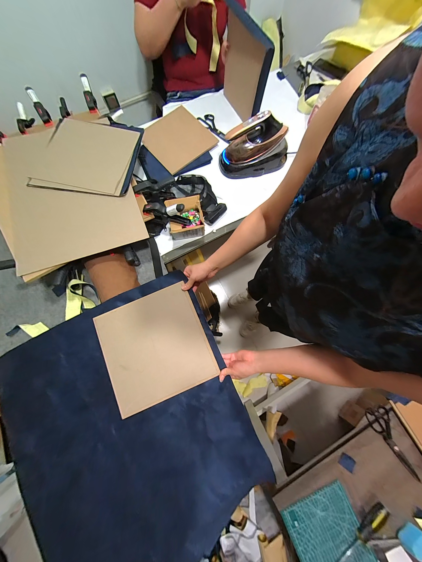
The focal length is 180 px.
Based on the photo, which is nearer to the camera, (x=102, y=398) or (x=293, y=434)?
(x=102, y=398)

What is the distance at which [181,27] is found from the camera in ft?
2.676

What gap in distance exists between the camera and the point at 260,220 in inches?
18.25

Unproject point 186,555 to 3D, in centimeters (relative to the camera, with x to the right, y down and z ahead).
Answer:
(-6.9, 76.4, 50.1)

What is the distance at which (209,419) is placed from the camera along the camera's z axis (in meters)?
0.513

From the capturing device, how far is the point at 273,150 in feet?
2.482

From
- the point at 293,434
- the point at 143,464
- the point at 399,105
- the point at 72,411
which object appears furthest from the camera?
the point at 293,434

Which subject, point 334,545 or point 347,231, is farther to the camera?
point 334,545

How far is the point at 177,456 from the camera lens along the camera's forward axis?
500 mm

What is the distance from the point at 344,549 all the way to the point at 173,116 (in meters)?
1.738

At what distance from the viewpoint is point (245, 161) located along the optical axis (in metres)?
0.773

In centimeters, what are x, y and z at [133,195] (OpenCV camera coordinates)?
(-27.6, -30.3, 64.2)

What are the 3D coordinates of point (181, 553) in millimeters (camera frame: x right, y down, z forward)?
(-80, 744, 492)

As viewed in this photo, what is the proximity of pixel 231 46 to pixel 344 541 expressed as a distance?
1.830 m

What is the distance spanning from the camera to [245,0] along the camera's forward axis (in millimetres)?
1031

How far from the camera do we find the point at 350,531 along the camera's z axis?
0.567 meters

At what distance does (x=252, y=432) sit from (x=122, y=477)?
1.402 feet

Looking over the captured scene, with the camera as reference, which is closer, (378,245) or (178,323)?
(378,245)

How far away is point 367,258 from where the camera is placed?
19.4 centimetres

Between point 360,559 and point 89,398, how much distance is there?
99.1cm

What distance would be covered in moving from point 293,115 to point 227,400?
4.969ft

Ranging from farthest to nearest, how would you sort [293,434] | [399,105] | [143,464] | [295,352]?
[293,434] > [143,464] > [295,352] > [399,105]

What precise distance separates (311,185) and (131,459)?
2.749 ft
